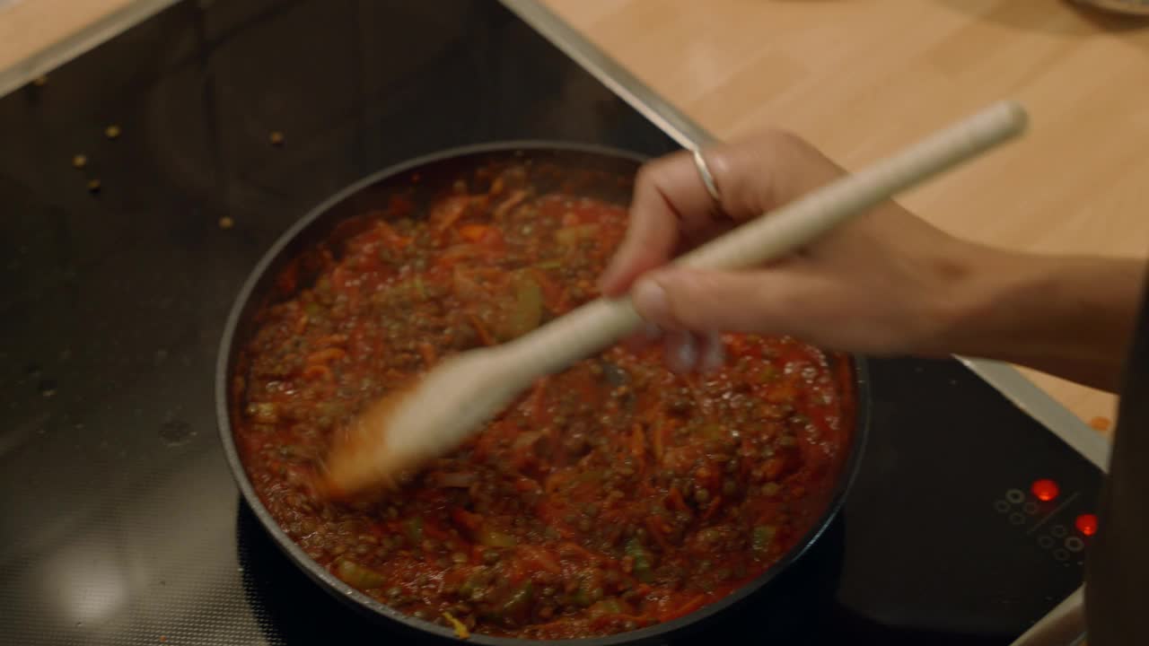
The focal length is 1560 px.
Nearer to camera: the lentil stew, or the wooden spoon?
wooden spoon
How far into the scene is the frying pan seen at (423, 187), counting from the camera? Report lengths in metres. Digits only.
0.749
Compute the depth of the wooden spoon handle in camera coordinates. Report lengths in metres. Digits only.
0.500
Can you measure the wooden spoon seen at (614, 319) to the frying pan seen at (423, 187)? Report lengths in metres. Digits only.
0.232
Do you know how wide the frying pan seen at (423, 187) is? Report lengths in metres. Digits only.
0.279
